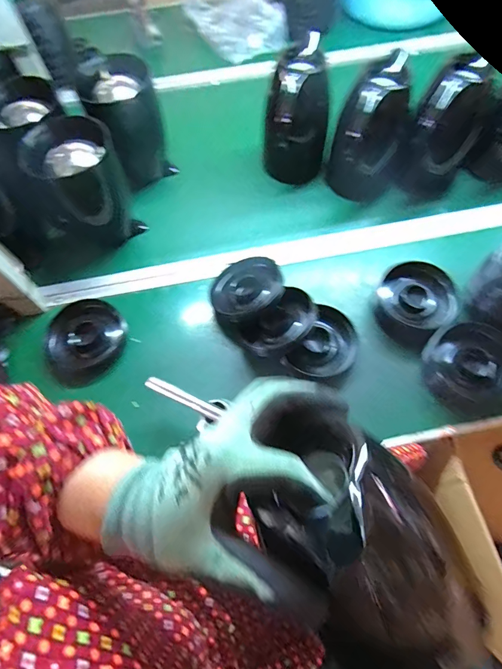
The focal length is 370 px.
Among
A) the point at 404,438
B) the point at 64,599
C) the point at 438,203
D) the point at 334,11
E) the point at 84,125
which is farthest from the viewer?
the point at 334,11

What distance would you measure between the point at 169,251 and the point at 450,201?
22.22 inches

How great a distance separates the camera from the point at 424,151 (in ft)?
2.177

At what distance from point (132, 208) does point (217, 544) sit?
0.651 m

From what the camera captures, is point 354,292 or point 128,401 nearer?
point 128,401

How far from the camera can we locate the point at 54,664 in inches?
7.81

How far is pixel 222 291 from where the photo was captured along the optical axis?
0.629 metres

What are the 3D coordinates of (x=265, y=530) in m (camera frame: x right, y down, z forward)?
(0.009, 0.114, 0.218)

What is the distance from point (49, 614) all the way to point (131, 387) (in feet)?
1.233

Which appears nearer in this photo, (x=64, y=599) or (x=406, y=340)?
(x=64, y=599)

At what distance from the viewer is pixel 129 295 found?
2.127 feet

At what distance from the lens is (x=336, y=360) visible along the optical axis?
1.905ft

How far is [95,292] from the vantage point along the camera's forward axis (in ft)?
2.138

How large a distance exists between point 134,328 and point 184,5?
37.18 inches

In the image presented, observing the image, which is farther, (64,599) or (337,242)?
(337,242)

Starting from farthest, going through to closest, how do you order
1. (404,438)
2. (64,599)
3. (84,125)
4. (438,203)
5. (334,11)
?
(334,11)
(438,203)
(84,125)
(404,438)
(64,599)

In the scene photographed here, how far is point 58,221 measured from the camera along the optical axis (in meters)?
0.683

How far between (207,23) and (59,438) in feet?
3.820

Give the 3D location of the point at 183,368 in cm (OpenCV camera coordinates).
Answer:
(-10.8, 5.4, 59.8)

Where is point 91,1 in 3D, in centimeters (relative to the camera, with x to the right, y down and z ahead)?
(-56.7, -118.6, 133.4)

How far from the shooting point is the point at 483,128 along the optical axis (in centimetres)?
64.0

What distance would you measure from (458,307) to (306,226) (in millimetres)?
302

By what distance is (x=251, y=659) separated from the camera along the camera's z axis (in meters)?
0.382
